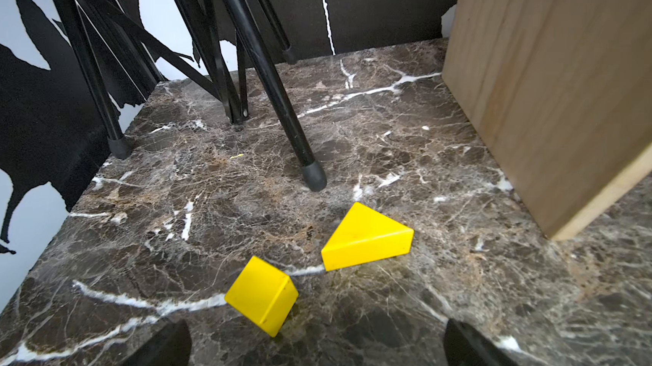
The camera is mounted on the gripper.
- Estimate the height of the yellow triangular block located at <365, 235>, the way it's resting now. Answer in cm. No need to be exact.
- 3 cm
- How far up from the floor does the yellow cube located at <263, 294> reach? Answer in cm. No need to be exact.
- 3 cm
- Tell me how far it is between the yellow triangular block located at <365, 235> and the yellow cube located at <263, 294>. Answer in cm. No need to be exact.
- 7 cm
